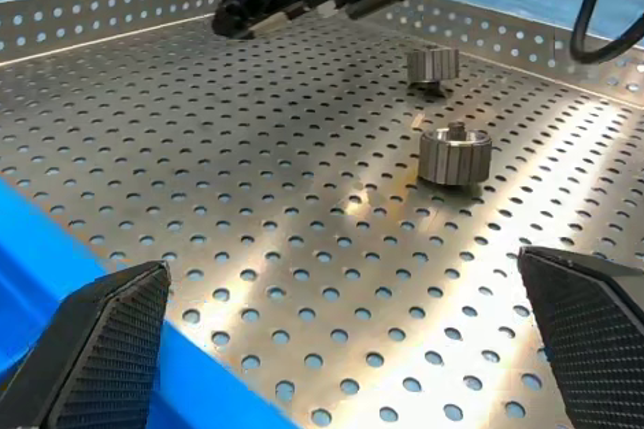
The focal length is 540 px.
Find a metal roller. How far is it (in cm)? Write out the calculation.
Position in the image: (454, 152)
Opposite edges: (419, 153), (491, 153)
Apparent span = 491 − 419 = 72 px
Actual span ≈ 3.8 cm
Distance = focal length × actual span / apparent span = 540 × 3.8 / 72 = 28.5 cm
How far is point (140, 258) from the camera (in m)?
0.245
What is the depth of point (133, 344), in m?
0.086
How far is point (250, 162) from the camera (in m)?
0.316
